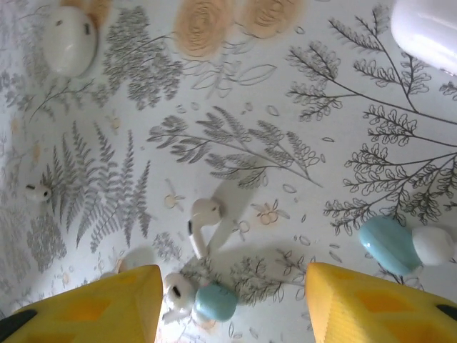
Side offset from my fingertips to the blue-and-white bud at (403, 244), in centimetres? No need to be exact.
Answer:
6 centimetres right.
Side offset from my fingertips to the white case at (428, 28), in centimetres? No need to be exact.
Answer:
6 centimetres right.
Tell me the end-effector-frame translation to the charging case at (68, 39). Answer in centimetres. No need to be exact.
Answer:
11 centimetres left; 7 centimetres up; 15 centimetres forward.
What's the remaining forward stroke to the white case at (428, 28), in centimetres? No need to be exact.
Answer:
2 centimetres.
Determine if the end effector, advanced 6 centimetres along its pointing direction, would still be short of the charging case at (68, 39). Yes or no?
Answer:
Yes.
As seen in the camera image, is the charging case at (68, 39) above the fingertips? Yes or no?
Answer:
Yes.
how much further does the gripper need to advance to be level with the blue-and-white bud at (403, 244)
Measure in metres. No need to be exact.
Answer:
0.01 metres.
